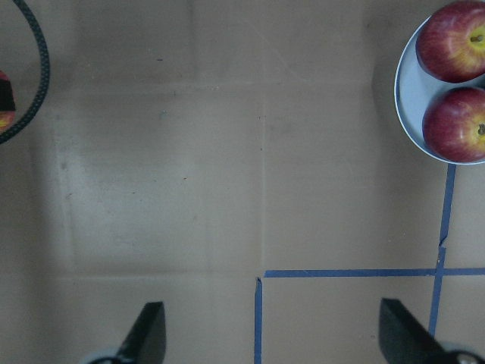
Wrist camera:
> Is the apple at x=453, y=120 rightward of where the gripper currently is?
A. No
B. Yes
B
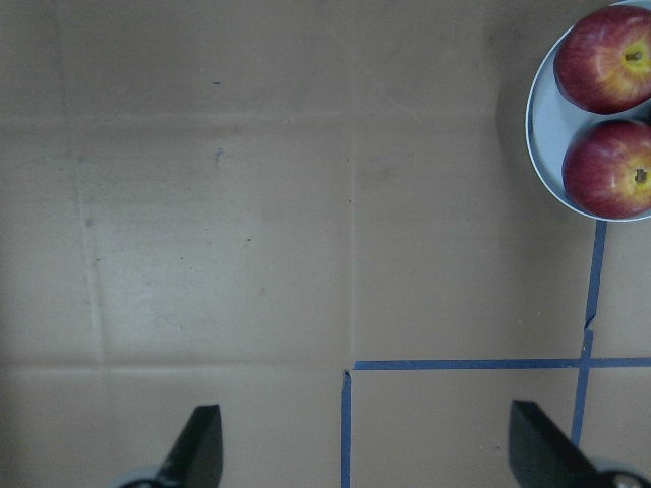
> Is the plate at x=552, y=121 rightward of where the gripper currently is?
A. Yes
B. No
A
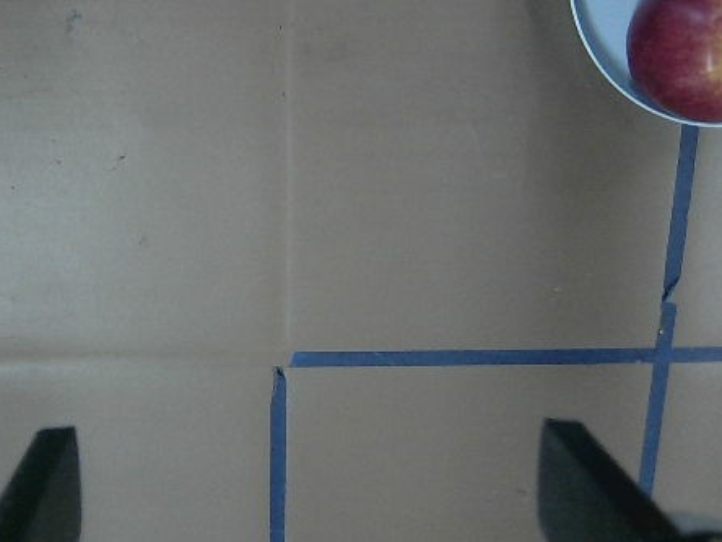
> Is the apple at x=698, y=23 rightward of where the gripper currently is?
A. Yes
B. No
A
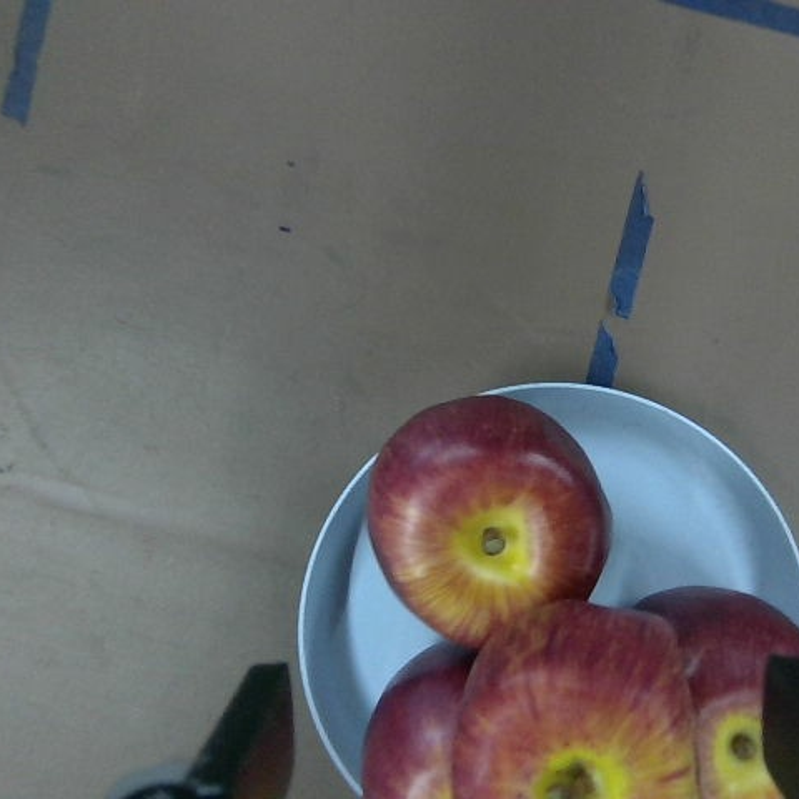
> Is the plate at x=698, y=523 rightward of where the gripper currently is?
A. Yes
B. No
A
